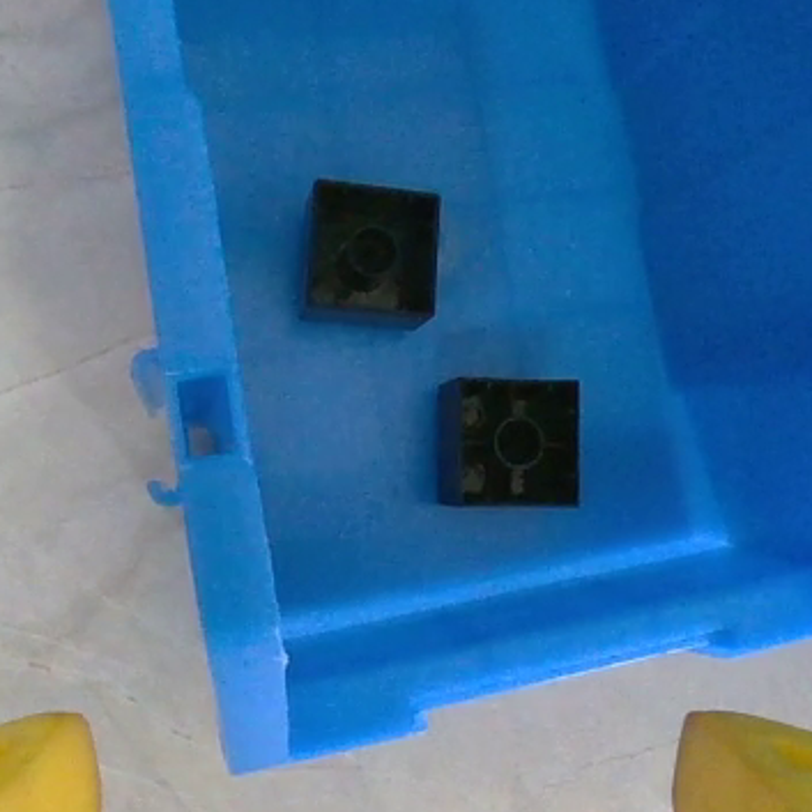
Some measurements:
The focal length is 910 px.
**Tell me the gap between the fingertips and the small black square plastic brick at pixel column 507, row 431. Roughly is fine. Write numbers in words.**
fourteen centimetres

